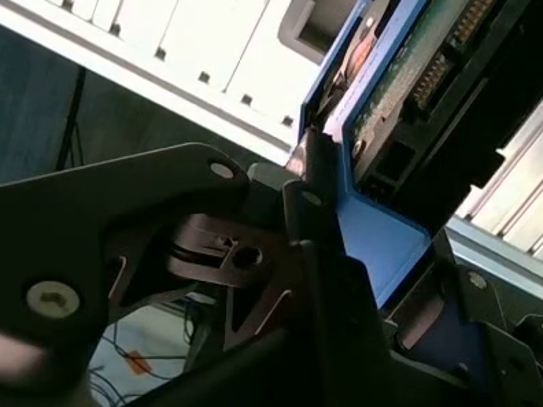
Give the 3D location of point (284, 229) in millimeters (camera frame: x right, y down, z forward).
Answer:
(3, 5, 111)

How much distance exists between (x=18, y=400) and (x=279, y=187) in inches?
2.70

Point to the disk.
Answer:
(417, 58)

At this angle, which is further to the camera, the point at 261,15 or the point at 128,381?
the point at 128,381

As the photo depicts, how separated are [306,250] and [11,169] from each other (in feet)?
5.053

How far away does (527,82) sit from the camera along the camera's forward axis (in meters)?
0.113

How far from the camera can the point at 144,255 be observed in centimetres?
10.3

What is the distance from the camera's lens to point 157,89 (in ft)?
1.583

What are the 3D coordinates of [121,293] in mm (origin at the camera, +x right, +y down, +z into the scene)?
(-26, 16, 97)

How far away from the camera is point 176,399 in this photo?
0.067 meters

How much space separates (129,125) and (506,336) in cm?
136.8

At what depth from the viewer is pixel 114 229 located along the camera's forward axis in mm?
88

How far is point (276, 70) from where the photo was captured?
0.466m

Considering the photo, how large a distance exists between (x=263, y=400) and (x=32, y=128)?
148.3 cm

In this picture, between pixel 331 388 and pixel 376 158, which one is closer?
pixel 331 388

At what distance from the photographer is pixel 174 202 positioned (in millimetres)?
98

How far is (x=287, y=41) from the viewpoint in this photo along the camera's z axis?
44.5 cm

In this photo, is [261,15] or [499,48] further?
[261,15]
